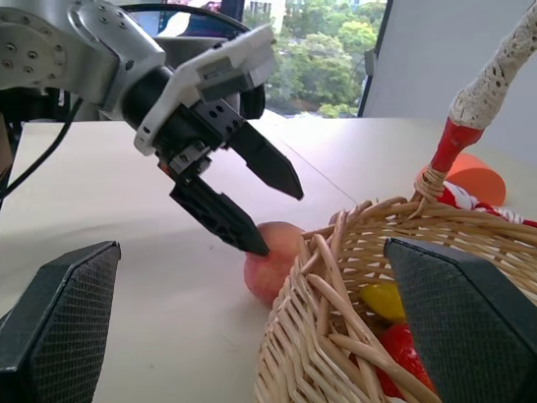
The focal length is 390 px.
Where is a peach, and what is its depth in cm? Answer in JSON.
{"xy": [267, 272], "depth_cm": 27.3}
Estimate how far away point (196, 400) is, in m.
0.226
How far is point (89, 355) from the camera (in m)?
0.077
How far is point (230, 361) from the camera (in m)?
0.250
